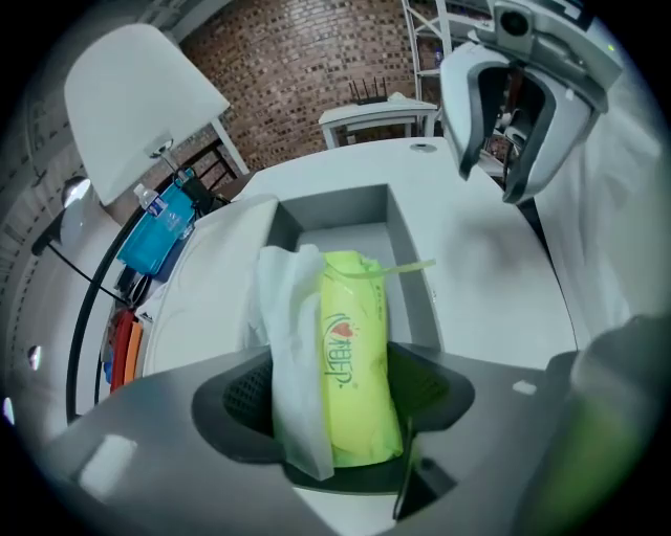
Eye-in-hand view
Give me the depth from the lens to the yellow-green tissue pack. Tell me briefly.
Roughly 9.6 cm.
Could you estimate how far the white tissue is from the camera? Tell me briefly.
It's about 8.8 cm away.
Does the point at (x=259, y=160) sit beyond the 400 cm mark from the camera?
Nope.
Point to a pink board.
I don't see the pink board anywhere in the frame.
